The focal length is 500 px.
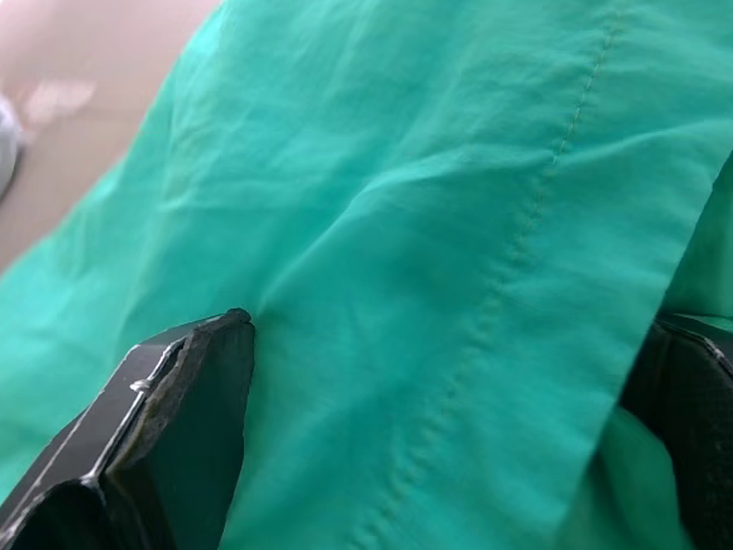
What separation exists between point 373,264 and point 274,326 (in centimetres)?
2.5

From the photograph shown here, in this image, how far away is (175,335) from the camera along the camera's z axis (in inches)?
3.14

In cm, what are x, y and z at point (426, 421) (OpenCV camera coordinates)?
(1.0, 2.4, 8.1)

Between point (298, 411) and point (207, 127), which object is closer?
point (298, 411)

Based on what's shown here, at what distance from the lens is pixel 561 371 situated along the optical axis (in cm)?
7.6

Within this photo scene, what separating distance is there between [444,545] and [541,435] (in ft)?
0.07

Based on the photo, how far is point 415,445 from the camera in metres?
0.08

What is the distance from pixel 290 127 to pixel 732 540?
0.361ft

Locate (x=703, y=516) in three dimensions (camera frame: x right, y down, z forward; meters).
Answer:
(0.049, 0.035, 0.069)

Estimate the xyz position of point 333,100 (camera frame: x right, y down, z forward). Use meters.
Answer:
(-0.008, -0.040, 0.114)

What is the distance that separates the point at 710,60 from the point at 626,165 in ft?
0.08

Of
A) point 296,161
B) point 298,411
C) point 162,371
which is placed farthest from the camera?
point 296,161

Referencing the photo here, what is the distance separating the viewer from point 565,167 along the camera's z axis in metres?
0.08

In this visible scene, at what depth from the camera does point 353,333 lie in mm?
92

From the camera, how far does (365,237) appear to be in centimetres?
9.3

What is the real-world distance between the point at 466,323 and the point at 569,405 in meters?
0.02

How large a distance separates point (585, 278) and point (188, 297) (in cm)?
8.2

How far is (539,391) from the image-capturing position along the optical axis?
0.08 m

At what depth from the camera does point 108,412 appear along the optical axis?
0.207ft

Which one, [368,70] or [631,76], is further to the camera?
[368,70]

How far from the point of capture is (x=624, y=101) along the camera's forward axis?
8.3 centimetres

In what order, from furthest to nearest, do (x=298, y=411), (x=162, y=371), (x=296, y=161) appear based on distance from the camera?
(x=296, y=161) > (x=298, y=411) > (x=162, y=371)

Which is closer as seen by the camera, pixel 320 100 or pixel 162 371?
pixel 162 371
